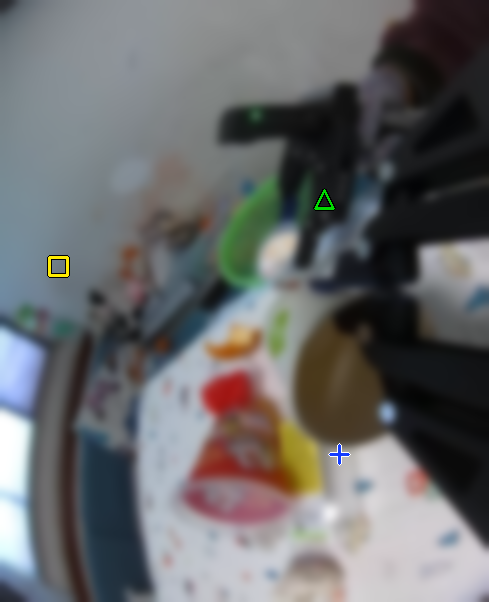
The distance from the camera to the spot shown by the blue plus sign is 0.181 meters.
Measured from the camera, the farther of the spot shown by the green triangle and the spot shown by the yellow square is the spot shown by the yellow square.
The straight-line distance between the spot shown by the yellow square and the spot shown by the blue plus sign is 1.565 meters.
